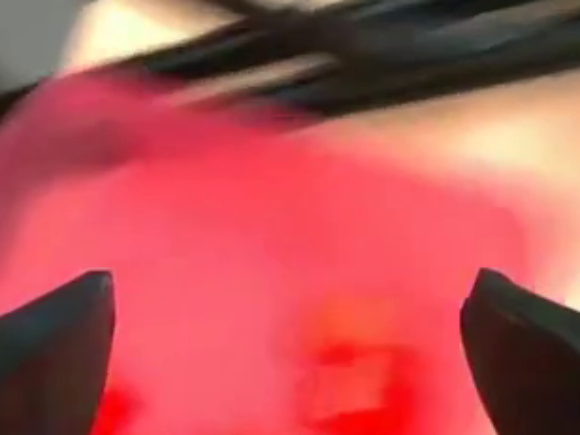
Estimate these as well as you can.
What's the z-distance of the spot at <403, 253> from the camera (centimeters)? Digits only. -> 26.7
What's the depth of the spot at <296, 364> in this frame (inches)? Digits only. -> 10.0
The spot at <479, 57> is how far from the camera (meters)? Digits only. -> 0.291
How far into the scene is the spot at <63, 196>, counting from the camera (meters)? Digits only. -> 0.331
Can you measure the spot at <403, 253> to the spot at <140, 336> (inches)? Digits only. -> 5.0
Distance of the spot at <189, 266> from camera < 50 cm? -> yes
